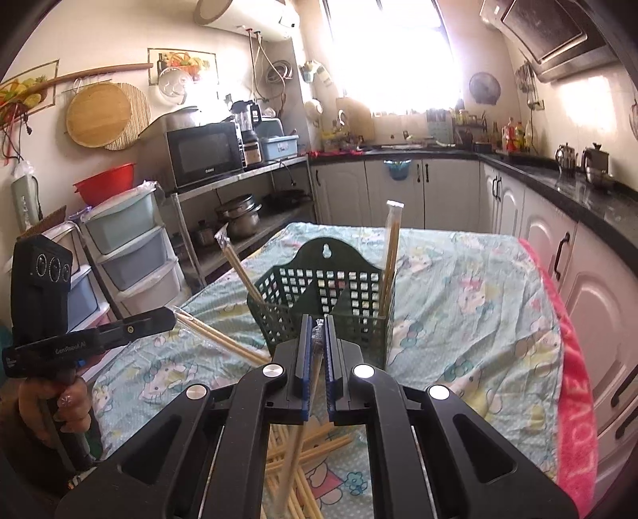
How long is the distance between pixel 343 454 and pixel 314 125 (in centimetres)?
229.4

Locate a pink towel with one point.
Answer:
[574,391]

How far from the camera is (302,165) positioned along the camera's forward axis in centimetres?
176.1

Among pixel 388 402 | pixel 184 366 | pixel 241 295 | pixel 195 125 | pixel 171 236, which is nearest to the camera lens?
pixel 388 402

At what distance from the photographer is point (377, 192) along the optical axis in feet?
5.480

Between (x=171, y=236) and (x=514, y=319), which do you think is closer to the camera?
(x=514, y=319)

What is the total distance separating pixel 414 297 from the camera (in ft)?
1.347

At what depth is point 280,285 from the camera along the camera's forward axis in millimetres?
355

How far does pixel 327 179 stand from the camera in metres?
1.781

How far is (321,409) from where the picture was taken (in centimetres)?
25.6

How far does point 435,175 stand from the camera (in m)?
1.428

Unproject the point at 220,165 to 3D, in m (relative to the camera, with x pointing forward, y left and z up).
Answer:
(1.025, 0.455, 0.454)

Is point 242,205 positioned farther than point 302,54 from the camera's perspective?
No

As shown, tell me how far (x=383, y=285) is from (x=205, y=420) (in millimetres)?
254

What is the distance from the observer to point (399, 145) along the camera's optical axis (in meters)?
1.706

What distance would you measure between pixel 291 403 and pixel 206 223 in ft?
4.738

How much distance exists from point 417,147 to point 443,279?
1479 mm

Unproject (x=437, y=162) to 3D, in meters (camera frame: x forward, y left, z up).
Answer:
(1.385, -0.795, 0.663)
